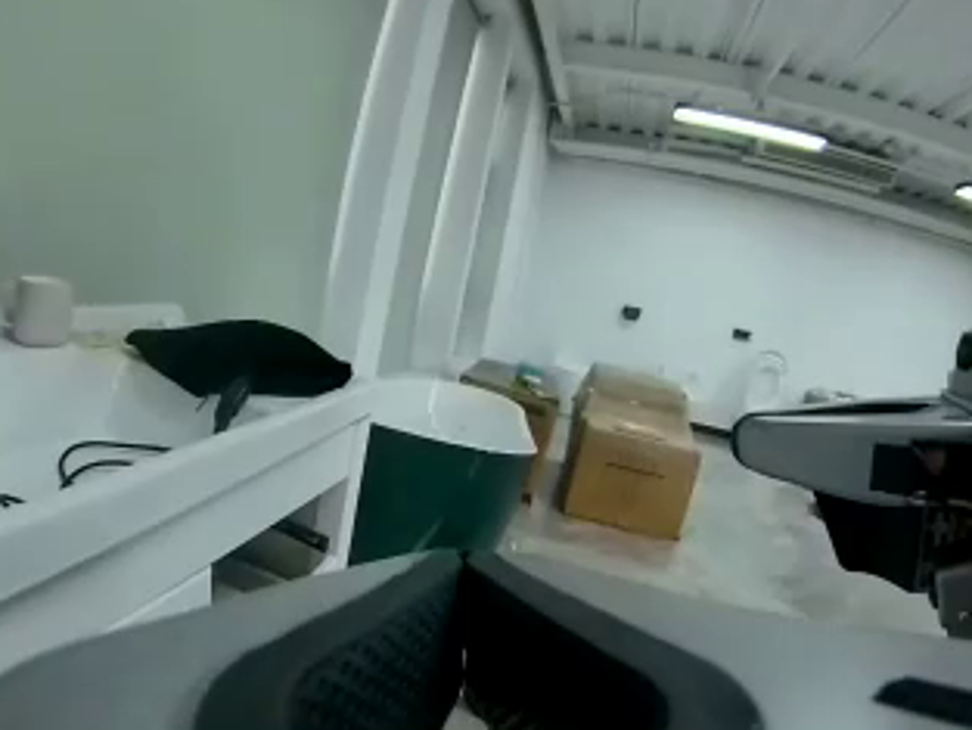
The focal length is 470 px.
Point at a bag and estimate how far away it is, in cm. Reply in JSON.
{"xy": [240, 355], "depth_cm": 64.4}
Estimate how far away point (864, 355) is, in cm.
368.3
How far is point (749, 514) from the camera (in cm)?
241.5
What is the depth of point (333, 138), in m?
1.524
